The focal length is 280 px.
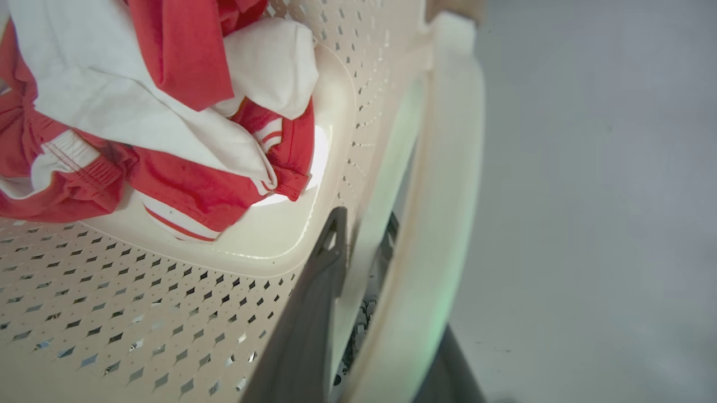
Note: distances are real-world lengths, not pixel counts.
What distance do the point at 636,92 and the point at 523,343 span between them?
0.467 metres

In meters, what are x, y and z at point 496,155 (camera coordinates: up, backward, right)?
(0.072, -0.455, 0.229)

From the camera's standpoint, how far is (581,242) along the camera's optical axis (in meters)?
0.486

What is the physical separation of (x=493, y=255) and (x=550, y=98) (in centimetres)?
27.5

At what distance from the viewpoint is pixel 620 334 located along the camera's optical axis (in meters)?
0.508

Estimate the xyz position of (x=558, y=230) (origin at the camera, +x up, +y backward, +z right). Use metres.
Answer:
(-0.056, -0.486, 0.357)

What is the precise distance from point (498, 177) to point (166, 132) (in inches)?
18.19

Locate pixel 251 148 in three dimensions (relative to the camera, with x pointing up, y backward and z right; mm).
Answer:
(35, -188, -71)

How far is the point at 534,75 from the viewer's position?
16.64 inches

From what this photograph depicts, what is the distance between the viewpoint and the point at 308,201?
23.8 centimetres

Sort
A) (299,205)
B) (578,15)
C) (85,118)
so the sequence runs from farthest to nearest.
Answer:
(578,15)
(299,205)
(85,118)

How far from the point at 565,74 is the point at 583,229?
0.878 ft

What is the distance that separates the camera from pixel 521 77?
1.387ft

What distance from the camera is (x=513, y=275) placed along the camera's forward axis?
497mm

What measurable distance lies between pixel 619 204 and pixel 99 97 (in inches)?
27.38

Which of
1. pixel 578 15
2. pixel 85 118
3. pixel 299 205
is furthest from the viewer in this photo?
pixel 578 15

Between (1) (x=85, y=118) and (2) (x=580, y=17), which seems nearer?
(1) (x=85, y=118)

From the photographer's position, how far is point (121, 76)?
15.0 cm

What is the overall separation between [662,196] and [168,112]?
72.7 cm

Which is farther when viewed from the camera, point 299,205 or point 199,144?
point 299,205

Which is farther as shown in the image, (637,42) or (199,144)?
(637,42)

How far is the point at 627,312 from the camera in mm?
497

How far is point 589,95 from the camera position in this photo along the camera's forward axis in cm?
43.3
